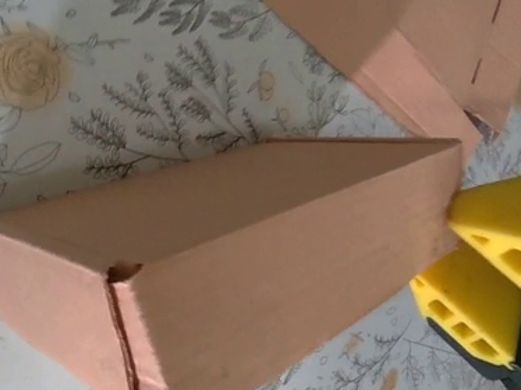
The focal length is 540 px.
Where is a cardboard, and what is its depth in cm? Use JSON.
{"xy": [177, 286], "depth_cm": 12.0}
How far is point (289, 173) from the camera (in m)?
0.19
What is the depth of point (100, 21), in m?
0.21
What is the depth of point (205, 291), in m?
0.12
